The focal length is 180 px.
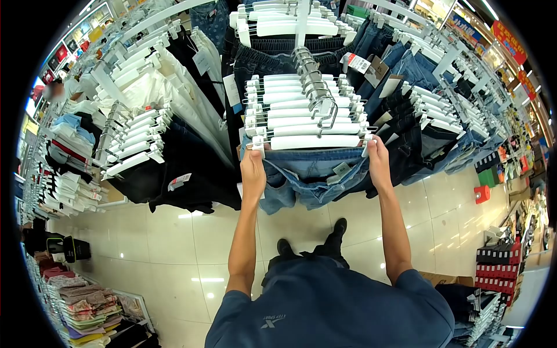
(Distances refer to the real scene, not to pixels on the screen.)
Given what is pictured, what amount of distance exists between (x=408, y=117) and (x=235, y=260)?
0.709 meters

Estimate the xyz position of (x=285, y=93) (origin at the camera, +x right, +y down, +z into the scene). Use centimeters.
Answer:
(-0.6, -23.6, 40.8)

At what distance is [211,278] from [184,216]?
0.646 meters

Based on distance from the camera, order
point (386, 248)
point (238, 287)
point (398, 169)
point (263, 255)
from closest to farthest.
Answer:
point (238, 287) → point (386, 248) → point (398, 169) → point (263, 255)

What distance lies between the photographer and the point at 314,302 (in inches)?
10.30

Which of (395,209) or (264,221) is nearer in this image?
(395,209)

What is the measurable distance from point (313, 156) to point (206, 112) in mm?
547

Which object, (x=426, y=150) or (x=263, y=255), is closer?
(x=426, y=150)

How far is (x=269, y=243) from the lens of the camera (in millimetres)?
1438

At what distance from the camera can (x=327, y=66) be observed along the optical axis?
1.377 ft

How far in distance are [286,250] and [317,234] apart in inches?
11.84

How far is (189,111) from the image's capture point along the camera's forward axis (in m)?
0.494

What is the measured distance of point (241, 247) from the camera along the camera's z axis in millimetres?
395

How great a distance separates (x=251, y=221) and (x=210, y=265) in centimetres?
128.0

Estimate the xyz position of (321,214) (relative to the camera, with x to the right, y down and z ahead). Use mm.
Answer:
(287, 240, 1509)

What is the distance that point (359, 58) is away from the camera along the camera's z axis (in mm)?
382

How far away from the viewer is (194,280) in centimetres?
128.1

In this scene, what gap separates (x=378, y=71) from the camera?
523mm

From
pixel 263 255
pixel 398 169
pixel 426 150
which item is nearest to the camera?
pixel 426 150

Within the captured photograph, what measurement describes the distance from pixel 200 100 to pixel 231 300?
2.250ft

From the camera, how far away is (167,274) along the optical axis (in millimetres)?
1275

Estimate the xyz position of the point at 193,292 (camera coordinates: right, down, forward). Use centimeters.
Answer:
(-87.9, 98.7, 127.1)
